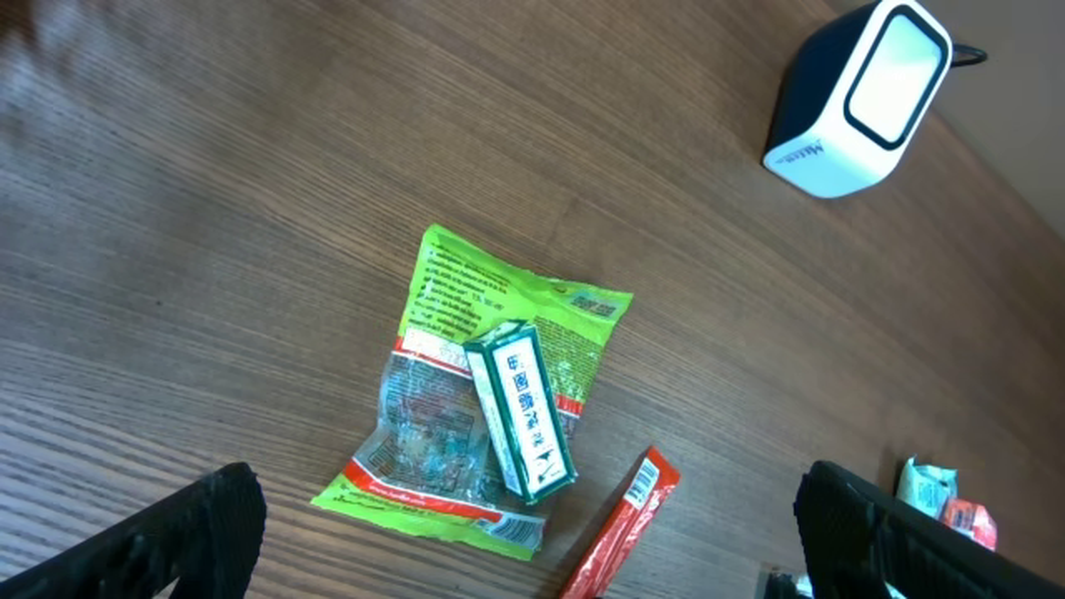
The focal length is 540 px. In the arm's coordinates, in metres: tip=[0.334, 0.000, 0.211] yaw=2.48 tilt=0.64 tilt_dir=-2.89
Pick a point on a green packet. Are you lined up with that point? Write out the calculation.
Green packet: at (420, 483)
Going straight down, the gripper lands at: (362, 372)
Error right in the picture ≈ 0.026 m
Error up in the picture ≈ -0.057 m
Picture right, in the arm's axes = (cos(yaw), sin(yaw)) = (cos(2.48), sin(2.48)) = (-0.789, 0.614)
Picture up, in the arm's axes = (-sin(yaw), cos(yaw)) = (-0.614, -0.789)
Move = error right * picture right + error up * picture up = 0.026 * (-0.789, 0.614) + (-0.057) * (-0.614, -0.789) = (0.014, 0.061) m
New position = tip + move = (0.334, 0.000) + (0.014, 0.061) = (0.348, 0.061) m
Distance to move = sqrt(0.014^2 + 0.061^2) = 0.063 m
Lined up (within 0.02 m)? 0.063 >= 0.02, so no
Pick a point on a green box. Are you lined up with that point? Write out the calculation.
Green box: at (505, 356)
Going straight down, the gripper lands at: (362, 372)
Error right in the picture ≈ 0.065 m
Error up in the picture ≈ 0.010 m
Picture right, in the arm's axes = (cos(yaw), sin(yaw)) = (cos(2.48), sin(2.48)) = (-0.789, 0.614)
Picture up, in the arm's axes = (-sin(yaw), cos(yaw)) = (-0.614, -0.789)
Move = error right * picture right + error up * picture up = 0.065 * (-0.789, 0.614) + 0.010 * (-0.614, -0.789) = (-0.057, 0.032) m
New position = tip + move = (0.334, 0.000) + (-0.057, 0.032) = (0.277, 0.032) m
Distance to move = sqrt((-0.057)^2 + 0.032^2) = 0.065 m
Lined up (within 0.02 m)? 0.065 >= 0.02, so no
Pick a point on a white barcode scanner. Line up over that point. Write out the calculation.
White barcode scanner: at (871, 65)
Going straight down, the gripper lands at: (362, 372)
Error right in the picture ≈ 0.325 m
Error up in the picture ≈ 0.210 m
Picture right, in the arm's axes = (cos(yaw), sin(yaw)) = (cos(2.48), sin(2.48)) = (-0.789, 0.614)
Picture up, in the arm's axes = (-sin(yaw), cos(yaw)) = (-0.614, -0.789)
Move = error right * picture right + error up * picture up = 0.325 * (-0.789, 0.614) + 0.210 * (-0.614, -0.789) = (-0.385, 0.034) m
New position = tip + move = (0.334, 0.000) + (-0.385, 0.034) = (-0.051, 0.034) m
Distance to move = sqrt((-0.385)^2 + 0.034^2) = 0.386 m
Lined up already (within 0.02 m)? 0.386 >= 0.02, so no
